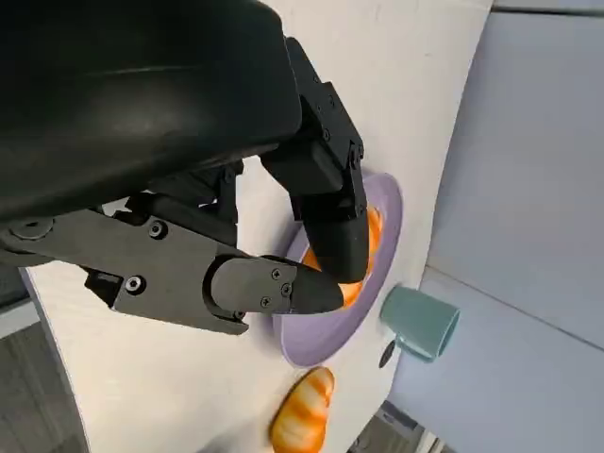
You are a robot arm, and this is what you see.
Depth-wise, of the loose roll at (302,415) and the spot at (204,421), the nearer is the spot at (204,421).
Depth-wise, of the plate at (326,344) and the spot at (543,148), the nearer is the plate at (326,344).
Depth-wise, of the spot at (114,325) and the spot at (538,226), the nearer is the spot at (114,325).
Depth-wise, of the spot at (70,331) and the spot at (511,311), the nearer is the spot at (70,331).
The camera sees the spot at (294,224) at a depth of 0.309 meters.
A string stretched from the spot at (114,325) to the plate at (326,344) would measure 0.246 meters.
